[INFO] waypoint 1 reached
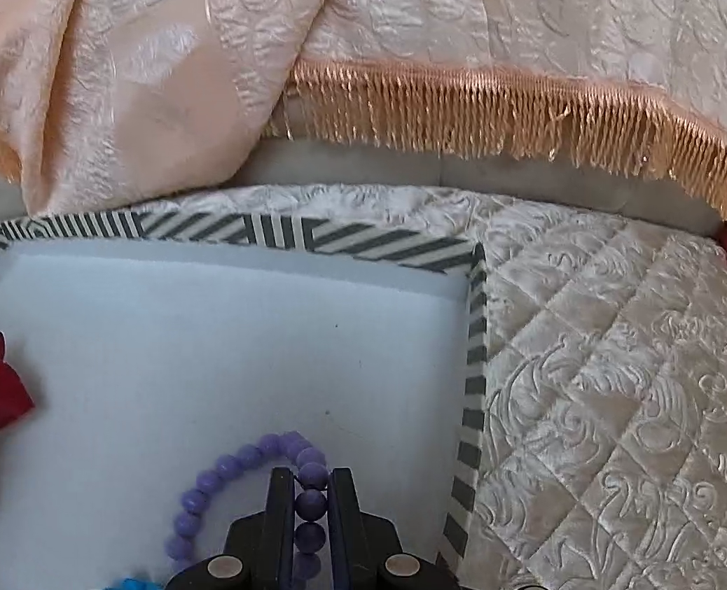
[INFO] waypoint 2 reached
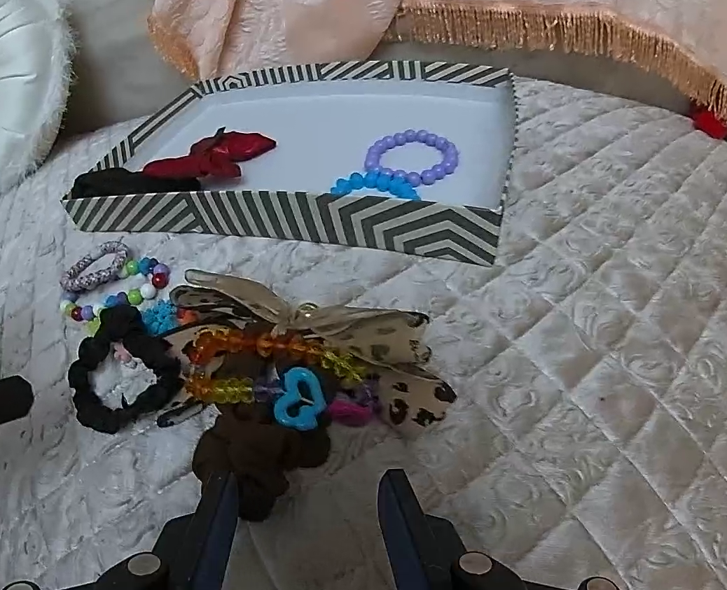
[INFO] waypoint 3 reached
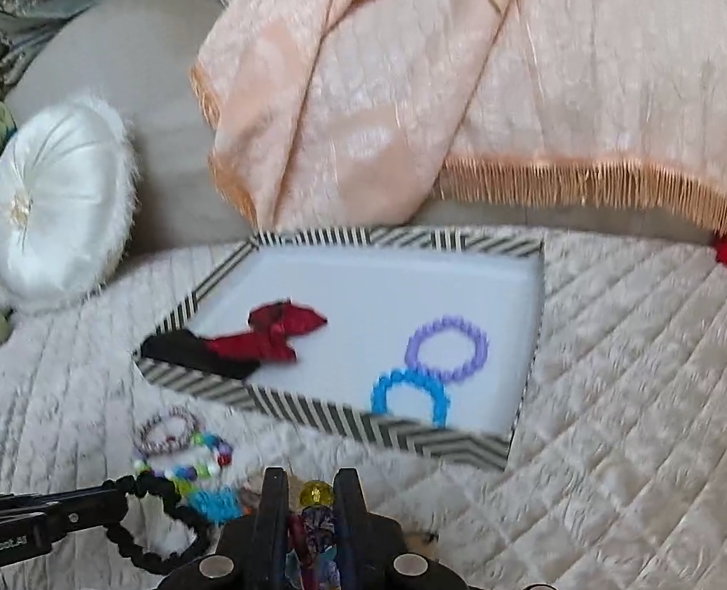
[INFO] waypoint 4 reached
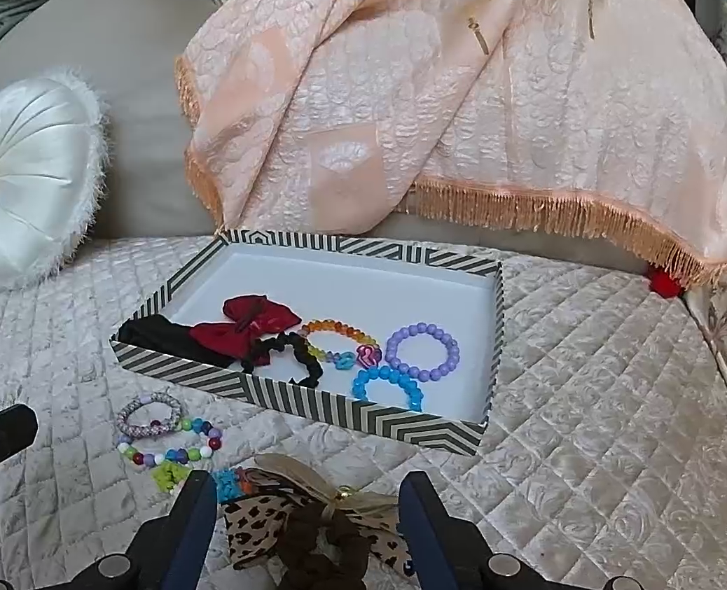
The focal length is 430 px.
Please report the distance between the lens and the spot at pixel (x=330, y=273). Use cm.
49.0
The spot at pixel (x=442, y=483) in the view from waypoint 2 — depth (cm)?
14.3
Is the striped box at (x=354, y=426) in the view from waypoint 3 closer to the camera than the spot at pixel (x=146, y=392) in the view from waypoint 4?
Yes
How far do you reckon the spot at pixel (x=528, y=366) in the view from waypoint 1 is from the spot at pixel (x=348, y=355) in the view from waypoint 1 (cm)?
8.1
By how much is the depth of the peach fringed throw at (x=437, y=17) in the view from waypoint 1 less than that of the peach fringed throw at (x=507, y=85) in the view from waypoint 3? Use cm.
20.6
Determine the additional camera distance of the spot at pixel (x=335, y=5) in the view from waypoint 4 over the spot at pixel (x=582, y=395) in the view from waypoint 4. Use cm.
16.2
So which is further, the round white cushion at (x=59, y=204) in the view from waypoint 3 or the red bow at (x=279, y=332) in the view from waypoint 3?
round white cushion
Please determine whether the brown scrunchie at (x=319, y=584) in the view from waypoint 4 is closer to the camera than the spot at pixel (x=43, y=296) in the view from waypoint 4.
Yes
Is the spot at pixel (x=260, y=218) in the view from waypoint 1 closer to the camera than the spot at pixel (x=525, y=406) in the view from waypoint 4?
Yes
